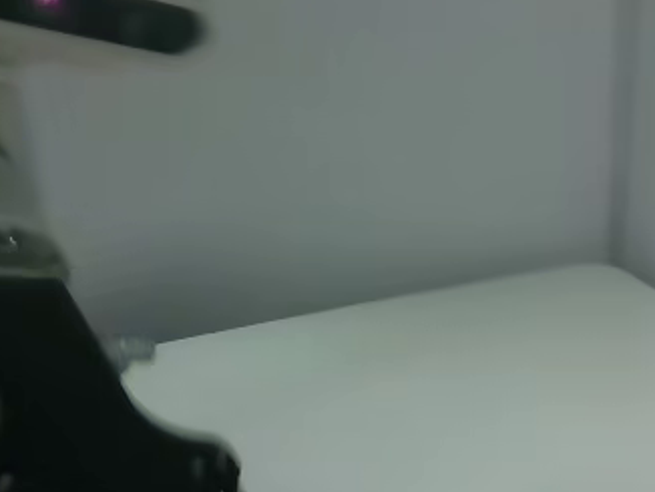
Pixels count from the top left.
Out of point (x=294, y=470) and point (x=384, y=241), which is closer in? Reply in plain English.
Point (x=294, y=470) is closer.
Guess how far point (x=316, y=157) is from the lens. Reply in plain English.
Around 80.1 centimeters.
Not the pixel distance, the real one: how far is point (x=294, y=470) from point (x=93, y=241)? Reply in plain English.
approx 25.5 centimeters
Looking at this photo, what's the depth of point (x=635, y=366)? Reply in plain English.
The depth is 69.5 centimeters.
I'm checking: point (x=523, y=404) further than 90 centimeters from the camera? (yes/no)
No.
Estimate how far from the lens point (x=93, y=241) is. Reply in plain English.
79.3 centimeters, roughly.
